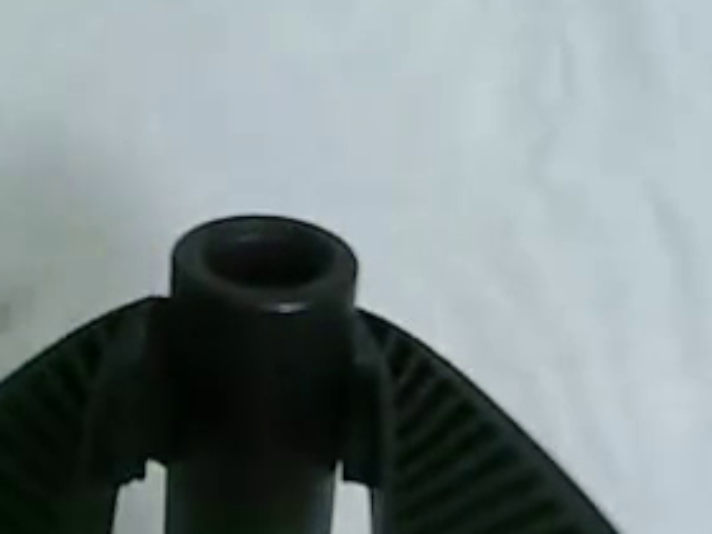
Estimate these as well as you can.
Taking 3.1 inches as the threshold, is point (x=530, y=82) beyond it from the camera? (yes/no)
yes
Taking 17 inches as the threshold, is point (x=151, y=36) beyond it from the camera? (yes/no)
no
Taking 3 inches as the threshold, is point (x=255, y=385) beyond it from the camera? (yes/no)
yes
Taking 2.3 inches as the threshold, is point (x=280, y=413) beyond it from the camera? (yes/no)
yes
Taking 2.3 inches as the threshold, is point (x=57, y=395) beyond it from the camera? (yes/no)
yes
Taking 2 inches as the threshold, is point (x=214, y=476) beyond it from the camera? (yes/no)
yes
